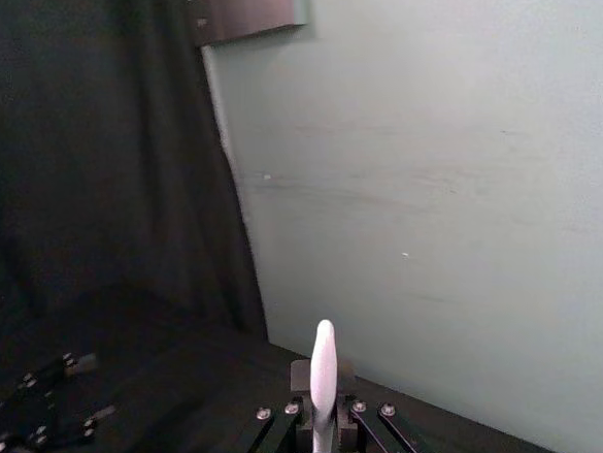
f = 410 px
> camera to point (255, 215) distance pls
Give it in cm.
101
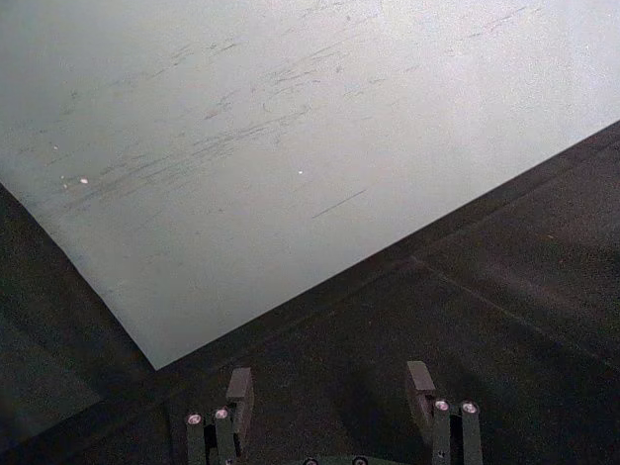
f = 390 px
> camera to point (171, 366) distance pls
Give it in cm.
42
